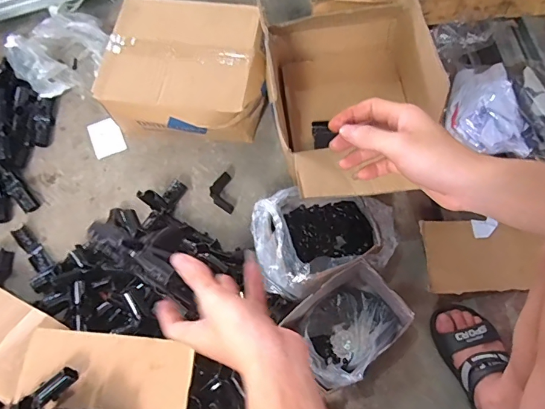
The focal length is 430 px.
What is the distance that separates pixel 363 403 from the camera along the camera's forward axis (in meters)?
0.720

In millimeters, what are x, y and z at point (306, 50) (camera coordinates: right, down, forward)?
(82, -346, 992)

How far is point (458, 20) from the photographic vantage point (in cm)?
95.3

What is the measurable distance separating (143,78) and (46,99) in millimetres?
286

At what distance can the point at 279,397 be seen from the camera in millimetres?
308

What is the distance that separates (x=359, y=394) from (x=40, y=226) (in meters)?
0.733

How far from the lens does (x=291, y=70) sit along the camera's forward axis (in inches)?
40.15

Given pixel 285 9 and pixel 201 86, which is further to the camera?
pixel 285 9

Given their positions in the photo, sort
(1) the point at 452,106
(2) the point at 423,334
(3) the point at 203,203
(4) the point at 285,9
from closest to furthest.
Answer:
(2) the point at 423,334 → (1) the point at 452,106 → (3) the point at 203,203 → (4) the point at 285,9

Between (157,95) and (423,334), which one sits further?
(157,95)

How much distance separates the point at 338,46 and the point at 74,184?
2.162 feet

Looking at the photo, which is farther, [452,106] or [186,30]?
[186,30]

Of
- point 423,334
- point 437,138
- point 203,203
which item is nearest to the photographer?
point 437,138

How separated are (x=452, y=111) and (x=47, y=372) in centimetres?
84.6

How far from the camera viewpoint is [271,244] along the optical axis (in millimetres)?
768

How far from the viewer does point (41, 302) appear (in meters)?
0.822

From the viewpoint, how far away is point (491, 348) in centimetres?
68.2

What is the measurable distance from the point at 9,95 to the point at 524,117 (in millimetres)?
1098

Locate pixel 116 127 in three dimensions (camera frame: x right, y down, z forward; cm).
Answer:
(-34.9, -17.1, 103.5)

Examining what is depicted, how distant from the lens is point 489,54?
916 mm

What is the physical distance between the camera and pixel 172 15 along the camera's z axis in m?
0.961

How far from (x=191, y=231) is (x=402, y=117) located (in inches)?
22.97

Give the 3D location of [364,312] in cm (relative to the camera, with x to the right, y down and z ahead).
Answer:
(17.4, 20.2, 77.2)
